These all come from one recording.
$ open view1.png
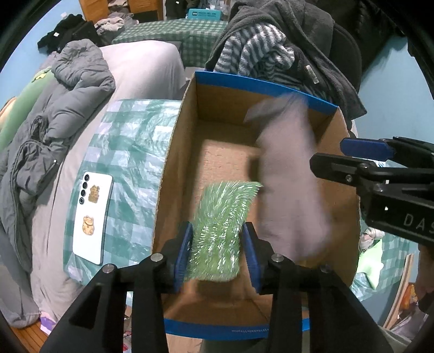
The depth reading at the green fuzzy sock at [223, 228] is 12.1 cm.
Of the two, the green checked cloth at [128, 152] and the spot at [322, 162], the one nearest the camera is the spot at [322, 162].
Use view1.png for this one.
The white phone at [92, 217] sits 22.6 cm from the camera.
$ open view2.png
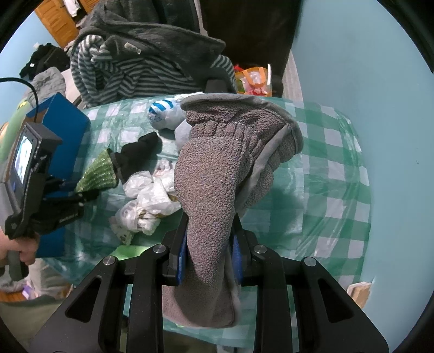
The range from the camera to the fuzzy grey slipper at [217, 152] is 9.6 cm.
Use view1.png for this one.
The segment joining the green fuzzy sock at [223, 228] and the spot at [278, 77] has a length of 47.7 cm.
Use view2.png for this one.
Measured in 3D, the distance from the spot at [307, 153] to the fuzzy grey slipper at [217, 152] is 18.8 cm.
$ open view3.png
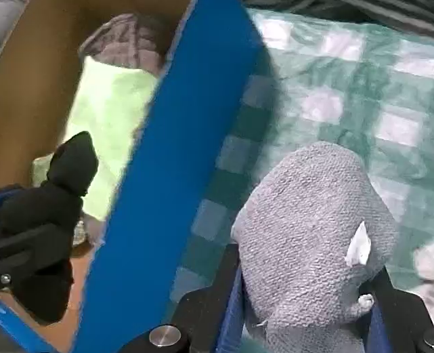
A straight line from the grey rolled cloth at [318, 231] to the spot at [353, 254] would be 1.0 cm long.
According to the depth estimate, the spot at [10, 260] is 16.4 cm from the camera.
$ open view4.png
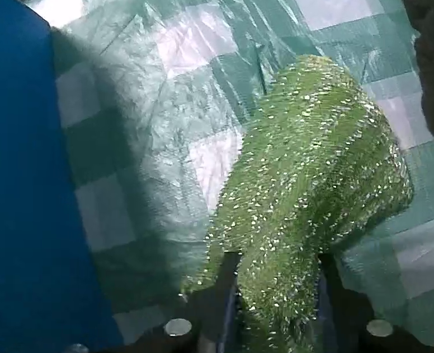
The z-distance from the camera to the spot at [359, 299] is 8.5 cm.
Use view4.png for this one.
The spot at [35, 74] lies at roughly 14.3 cm from the camera.
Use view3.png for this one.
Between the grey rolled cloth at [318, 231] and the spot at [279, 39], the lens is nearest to the grey rolled cloth at [318, 231].
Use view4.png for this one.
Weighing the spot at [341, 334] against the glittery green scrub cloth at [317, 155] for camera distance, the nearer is the spot at [341, 334].
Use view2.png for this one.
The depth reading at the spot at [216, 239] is 8.4 cm.
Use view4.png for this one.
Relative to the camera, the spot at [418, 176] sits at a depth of 11.7 cm.
